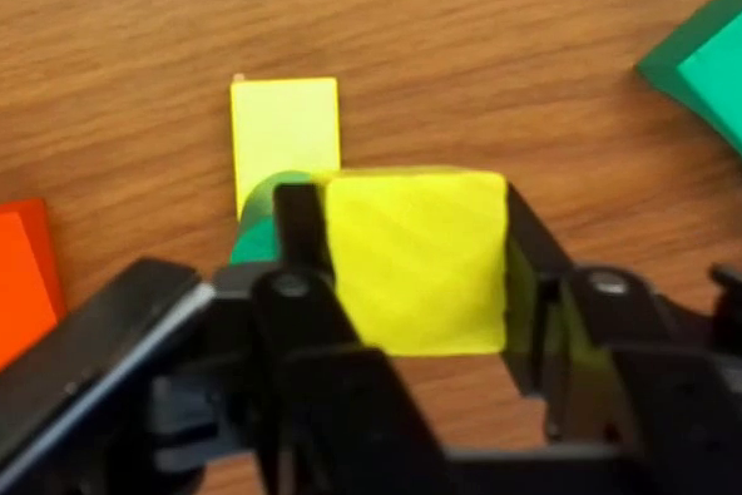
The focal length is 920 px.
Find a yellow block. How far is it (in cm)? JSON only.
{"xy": [416, 221], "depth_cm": 15.8}
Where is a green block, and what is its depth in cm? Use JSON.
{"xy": [738, 64], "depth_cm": 23.0}
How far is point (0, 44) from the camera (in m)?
0.274
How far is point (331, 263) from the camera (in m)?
0.143
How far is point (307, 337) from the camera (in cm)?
11.1
